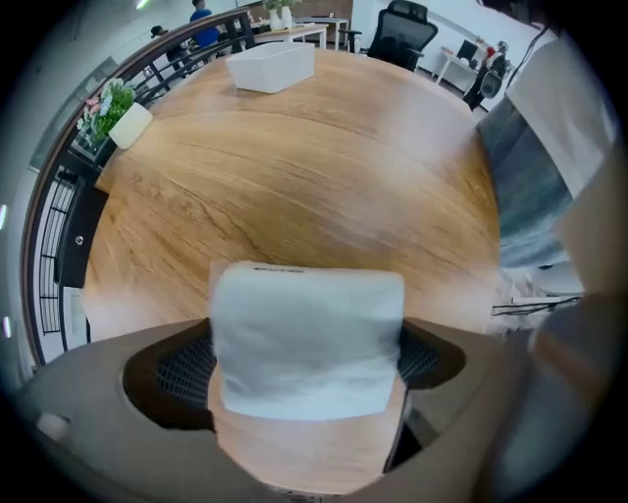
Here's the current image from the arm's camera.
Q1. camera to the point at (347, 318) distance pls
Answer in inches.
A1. 3.2 inches

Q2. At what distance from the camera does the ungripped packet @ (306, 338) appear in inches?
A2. 3.1 inches

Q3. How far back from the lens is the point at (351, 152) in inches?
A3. 6.1 inches

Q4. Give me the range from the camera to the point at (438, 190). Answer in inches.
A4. 5.8 inches

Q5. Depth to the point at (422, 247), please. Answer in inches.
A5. 5.3 inches

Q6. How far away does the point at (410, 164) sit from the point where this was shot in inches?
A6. 6.0 inches

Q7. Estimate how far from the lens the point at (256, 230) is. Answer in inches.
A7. 5.5 inches

